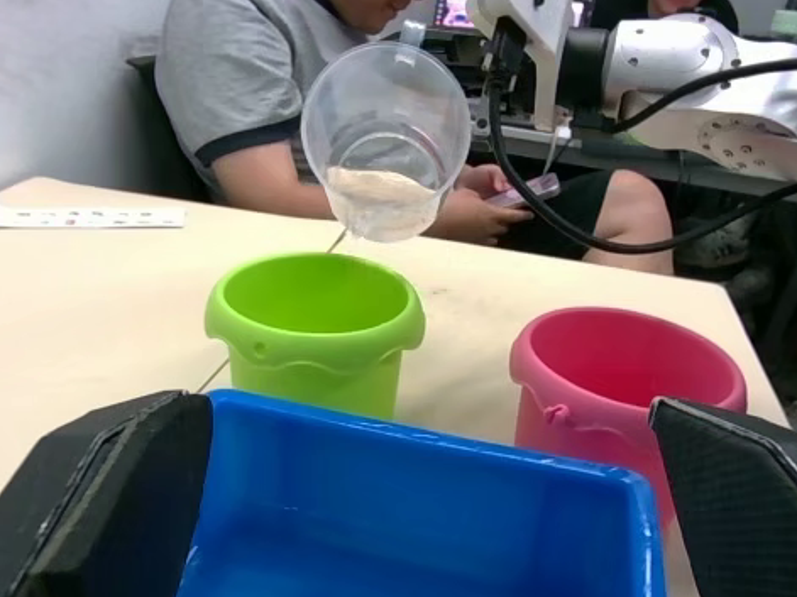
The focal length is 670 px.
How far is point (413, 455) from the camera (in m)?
0.293
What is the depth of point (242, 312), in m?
0.381
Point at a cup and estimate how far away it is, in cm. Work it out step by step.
Location: (388, 120)
Endpoints: (349, 51), (431, 222)
Size in the image = sqrt((431 - 349)^2 + (222 - 51)^2) = 190 px
Physical size ≈ 10.5 cm
Depth = focal length * physical size / size in the image = 670 * 10.5 / 190 = 37.0 cm
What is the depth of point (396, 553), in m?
0.310
